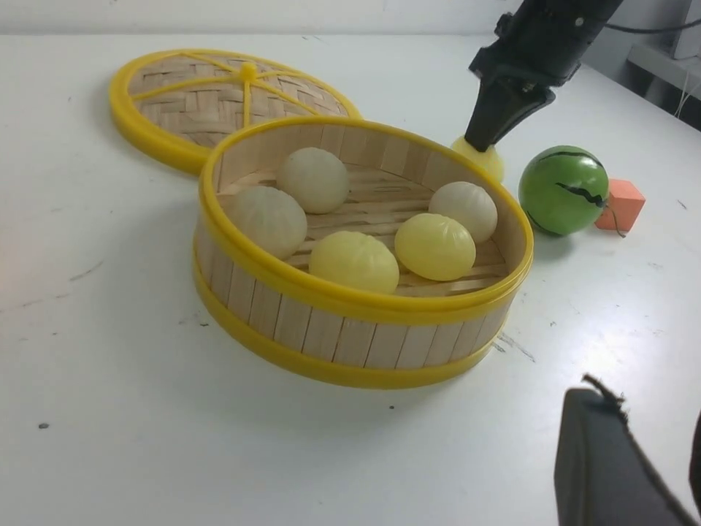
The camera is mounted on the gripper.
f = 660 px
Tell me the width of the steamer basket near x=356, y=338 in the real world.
193 millimetres.
